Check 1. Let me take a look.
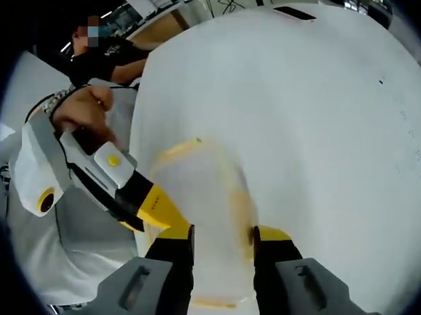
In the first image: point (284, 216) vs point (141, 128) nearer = point (284, 216)
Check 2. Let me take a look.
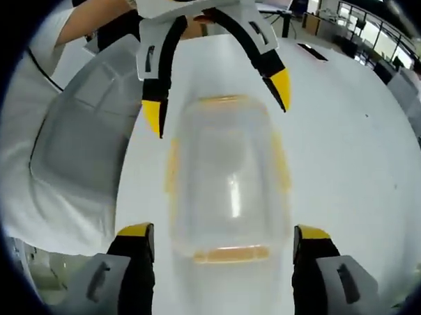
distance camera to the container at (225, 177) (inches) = 8.1
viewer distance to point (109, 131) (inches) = 11.1
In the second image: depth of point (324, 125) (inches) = 8.7
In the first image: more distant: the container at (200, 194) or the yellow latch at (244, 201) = container
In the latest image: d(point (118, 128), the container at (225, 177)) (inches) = 11.0
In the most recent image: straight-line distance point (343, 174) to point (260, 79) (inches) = 10.5
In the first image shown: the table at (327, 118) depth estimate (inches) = 6.2
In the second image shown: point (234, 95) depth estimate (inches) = 10.9
